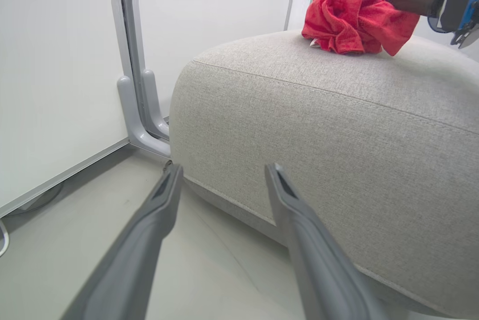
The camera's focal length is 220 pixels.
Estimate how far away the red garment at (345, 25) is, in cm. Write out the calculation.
True size ~ 15.3 cm
Opposite edges: (303, 24), (414, 28)
Apparent size = sqrt((414 - 303)**2 + (28 - 24)**2) = 111 px
Depth = focal length * true size / apparent size = 220 * 15.3 / 111 = 30.3 cm
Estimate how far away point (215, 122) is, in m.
0.33
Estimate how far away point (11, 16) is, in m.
0.32
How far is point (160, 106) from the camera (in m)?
0.69
